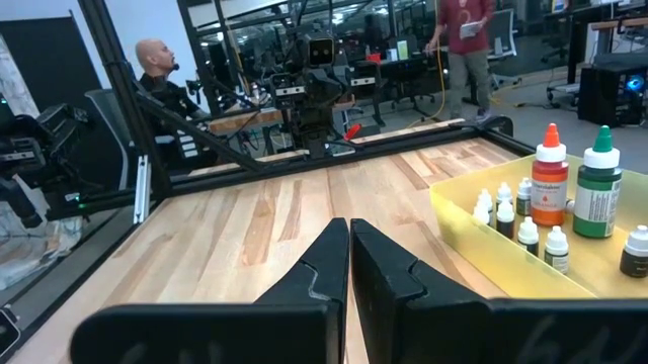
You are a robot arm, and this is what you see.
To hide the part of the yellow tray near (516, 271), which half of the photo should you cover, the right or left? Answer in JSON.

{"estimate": "right"}

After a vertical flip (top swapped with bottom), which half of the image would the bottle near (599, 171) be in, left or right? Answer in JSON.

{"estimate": "right"}

